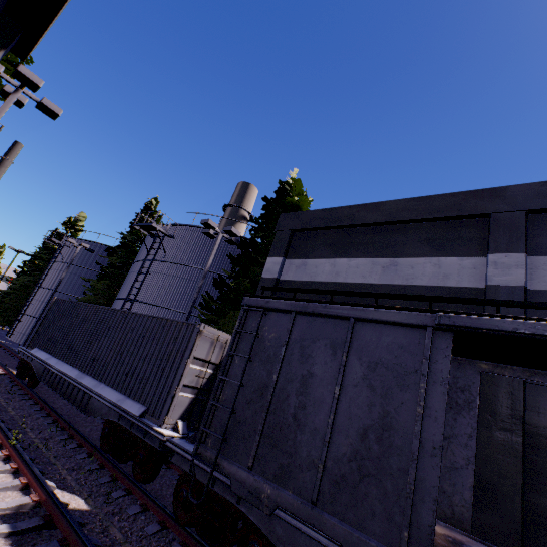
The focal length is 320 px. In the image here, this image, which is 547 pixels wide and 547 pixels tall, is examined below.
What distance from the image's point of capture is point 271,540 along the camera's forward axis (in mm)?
5229

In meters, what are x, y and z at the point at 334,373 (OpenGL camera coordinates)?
(1.07, -1.72, -5.59)

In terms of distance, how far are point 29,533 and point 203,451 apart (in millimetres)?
2808

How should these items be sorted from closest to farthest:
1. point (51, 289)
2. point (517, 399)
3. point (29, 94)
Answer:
1. point (517, 399)
2. point (29, 94)
3. point (51, 289)

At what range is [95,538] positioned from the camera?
18.8ft

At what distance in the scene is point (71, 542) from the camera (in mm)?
5326

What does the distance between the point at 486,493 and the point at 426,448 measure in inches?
195

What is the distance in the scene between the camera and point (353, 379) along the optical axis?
5335 mm

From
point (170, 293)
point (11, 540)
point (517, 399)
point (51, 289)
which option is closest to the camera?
point (11, 540)

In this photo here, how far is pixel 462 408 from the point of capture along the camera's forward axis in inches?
261

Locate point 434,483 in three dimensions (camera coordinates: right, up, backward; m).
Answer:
(2.08, -2.69, -4.13)

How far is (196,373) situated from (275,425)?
3.62 m

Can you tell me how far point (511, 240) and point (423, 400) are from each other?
24.0 ft

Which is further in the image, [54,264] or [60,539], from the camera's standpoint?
[54,264]

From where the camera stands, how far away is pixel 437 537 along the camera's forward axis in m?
5.20

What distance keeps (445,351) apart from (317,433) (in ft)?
7.99

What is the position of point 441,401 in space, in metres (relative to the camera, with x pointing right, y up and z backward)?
(2.36, -1.78, -4.44)

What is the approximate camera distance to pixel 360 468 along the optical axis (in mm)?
4728

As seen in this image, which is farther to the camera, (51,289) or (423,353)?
(51,289)

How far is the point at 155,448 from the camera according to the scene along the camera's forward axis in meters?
8.27

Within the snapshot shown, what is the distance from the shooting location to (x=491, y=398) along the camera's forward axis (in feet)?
26.2

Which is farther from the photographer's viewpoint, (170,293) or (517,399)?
(170,293)

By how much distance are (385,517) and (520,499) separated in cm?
507
